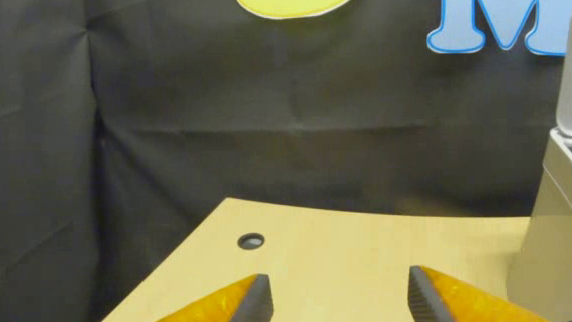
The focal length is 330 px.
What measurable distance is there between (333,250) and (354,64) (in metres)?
0.44

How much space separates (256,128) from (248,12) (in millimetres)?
310

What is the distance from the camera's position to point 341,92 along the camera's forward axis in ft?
2.16

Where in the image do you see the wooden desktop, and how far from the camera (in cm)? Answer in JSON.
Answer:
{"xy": [340, 259], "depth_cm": 59.2}

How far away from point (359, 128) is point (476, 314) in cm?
61.3

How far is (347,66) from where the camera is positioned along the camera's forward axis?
634mm

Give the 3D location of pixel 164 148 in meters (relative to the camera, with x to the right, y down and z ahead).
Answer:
(-0.353, -0.033, 0.881)

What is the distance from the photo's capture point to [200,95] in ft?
2.53

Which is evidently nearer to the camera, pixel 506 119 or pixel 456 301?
pixel 456 301

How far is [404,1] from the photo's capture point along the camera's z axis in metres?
0.54

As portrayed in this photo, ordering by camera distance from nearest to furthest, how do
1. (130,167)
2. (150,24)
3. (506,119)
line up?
(506,119) < (150,24) < (130,167)

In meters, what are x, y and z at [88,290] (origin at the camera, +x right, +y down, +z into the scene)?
(-0.699, 0.518, 0.879)

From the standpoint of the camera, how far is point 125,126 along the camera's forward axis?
90.1 centimetres

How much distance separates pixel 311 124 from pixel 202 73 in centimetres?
30.7

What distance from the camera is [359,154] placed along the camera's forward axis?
0.70m

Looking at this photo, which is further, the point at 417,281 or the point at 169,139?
the point at 169,139

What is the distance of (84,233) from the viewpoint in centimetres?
89.7

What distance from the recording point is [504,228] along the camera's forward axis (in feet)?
1.87
